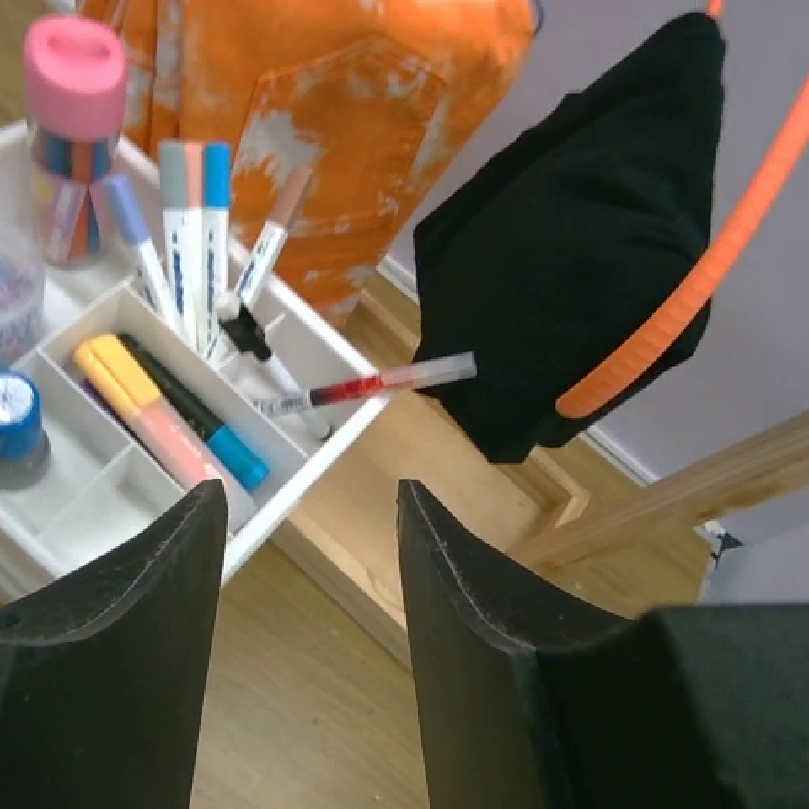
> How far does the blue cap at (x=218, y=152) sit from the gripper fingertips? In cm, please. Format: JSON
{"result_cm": 22.3}
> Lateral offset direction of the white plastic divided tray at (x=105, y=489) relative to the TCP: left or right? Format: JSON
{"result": "left"}
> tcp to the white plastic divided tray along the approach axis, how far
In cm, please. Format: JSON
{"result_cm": 8.9}
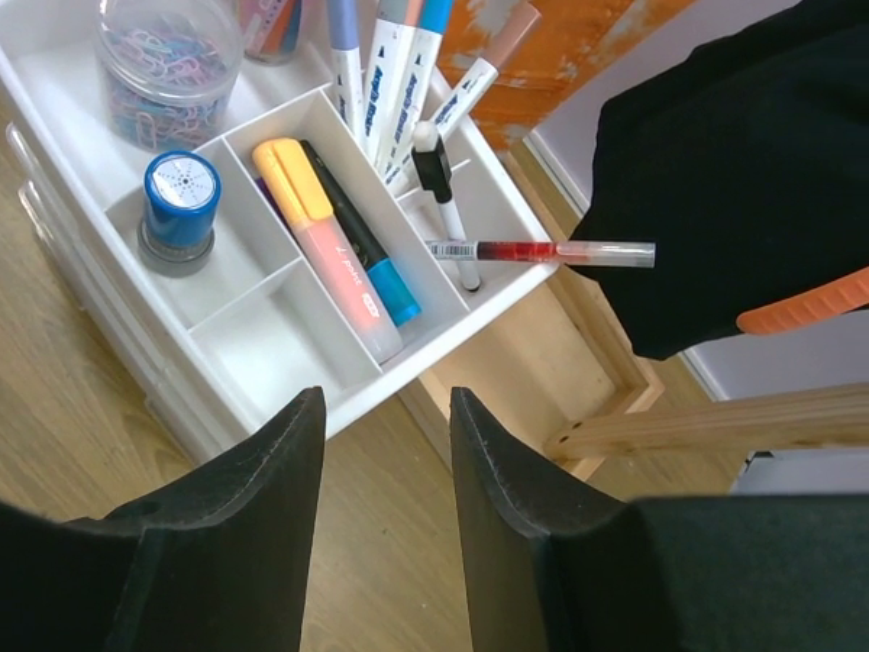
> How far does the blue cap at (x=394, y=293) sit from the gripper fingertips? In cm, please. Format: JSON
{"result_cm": 13.8}
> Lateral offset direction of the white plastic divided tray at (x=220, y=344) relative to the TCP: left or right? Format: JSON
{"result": "left"}
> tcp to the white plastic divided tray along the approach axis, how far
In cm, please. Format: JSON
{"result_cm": 8.0}
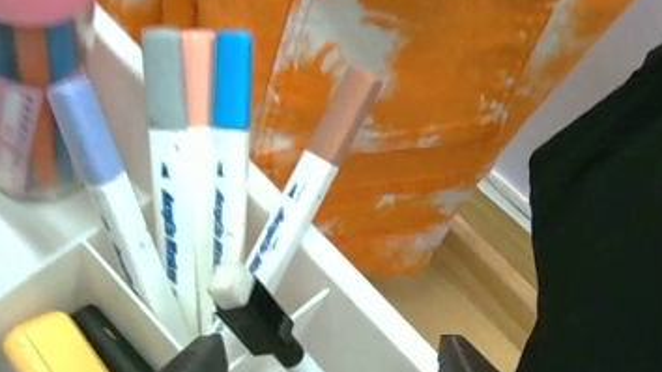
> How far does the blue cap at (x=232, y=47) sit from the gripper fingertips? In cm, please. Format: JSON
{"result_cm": 12.3}
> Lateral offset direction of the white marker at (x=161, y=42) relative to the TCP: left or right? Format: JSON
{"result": "left"}
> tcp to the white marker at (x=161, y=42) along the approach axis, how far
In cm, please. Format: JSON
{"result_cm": 11.3}
